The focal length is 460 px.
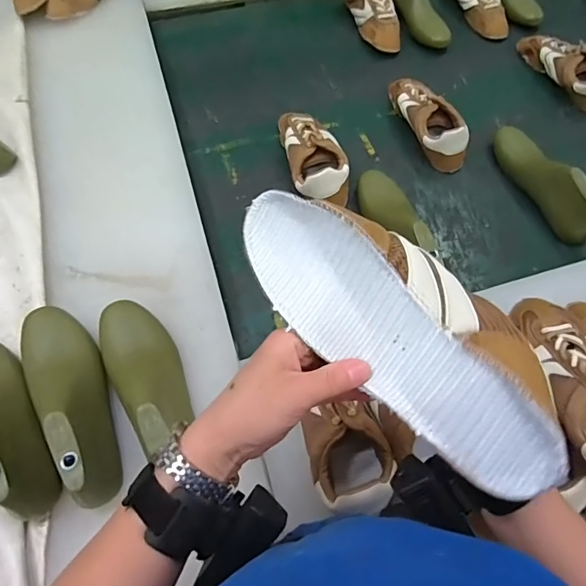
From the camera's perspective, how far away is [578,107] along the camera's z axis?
87.6 cm

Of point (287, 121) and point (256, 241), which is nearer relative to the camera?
point (256, 241)

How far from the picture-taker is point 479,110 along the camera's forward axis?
875mm

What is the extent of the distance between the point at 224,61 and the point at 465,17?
57.2 cm

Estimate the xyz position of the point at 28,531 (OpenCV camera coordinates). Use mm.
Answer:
(-276, 248, 496)

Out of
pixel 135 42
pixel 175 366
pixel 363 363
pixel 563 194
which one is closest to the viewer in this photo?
pixel 363 363

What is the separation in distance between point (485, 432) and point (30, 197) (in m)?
0.713

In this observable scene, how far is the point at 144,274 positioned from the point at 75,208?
0.165m

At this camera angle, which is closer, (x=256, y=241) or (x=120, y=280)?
(x=256, y=241)

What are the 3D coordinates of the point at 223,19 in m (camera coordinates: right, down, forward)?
(-0.151, -0.595, 0.955)

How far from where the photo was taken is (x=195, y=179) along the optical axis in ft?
2.566

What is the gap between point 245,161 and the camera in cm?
80.7

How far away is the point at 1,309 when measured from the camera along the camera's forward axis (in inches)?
24.45

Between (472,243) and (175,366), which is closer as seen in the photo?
(175,366)

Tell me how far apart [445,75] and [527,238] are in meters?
0.422

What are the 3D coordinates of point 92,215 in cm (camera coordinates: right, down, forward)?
(-30.9, -12.0, 70.0)

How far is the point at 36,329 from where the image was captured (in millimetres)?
571

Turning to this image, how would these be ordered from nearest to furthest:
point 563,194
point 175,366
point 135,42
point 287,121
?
1. point 175,366
2. point 563,194
3. point 287,121
4. point 135,42

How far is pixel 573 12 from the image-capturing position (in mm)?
1094

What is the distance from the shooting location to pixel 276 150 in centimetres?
81.7

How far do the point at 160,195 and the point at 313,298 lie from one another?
50.8 cm

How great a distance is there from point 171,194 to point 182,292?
0.184 metres

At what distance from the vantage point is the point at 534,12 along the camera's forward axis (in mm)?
980
